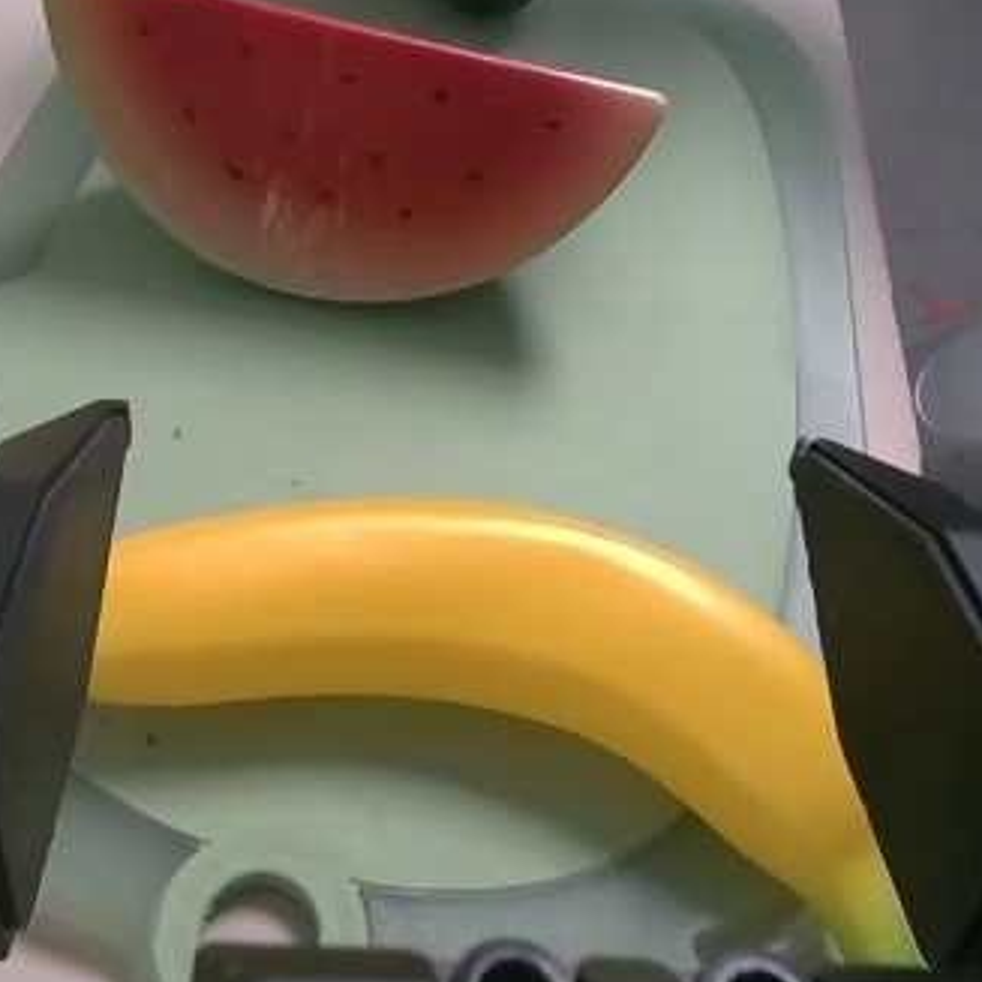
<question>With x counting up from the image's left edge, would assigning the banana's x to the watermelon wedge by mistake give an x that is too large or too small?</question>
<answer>Too large</answer>
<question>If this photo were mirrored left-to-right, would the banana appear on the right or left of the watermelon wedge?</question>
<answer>Left</answer>
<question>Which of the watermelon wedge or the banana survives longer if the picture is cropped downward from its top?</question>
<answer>The banana</answer>
